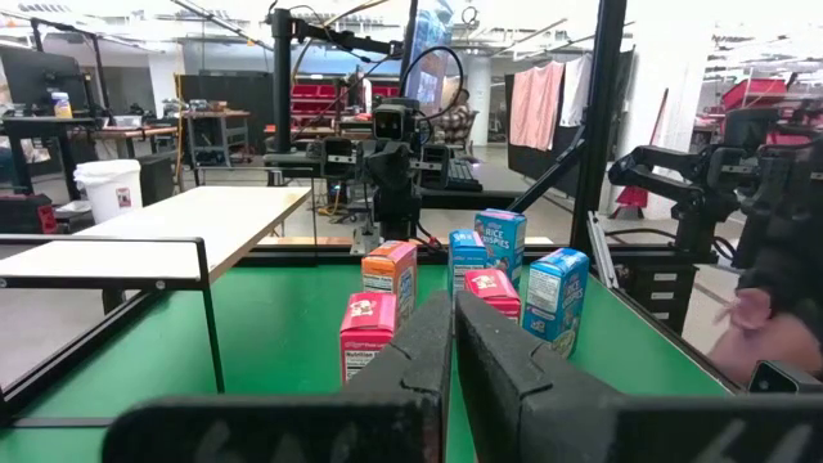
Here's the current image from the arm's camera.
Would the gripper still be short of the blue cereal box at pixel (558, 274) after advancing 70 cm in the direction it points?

nope

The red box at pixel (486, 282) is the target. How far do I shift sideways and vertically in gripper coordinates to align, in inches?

right 2.2 in, then down 4.8 in

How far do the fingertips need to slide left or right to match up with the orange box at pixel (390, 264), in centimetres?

left 3.4 cm

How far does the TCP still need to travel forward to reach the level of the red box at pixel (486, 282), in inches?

10.3 in

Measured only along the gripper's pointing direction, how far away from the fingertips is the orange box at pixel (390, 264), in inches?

9.8 in

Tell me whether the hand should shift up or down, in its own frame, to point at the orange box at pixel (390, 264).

down

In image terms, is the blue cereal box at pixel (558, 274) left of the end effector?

nope

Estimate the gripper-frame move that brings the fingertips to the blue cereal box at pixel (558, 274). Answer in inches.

right 5.5 in, then down 5.2 in, then forward 11.8 in

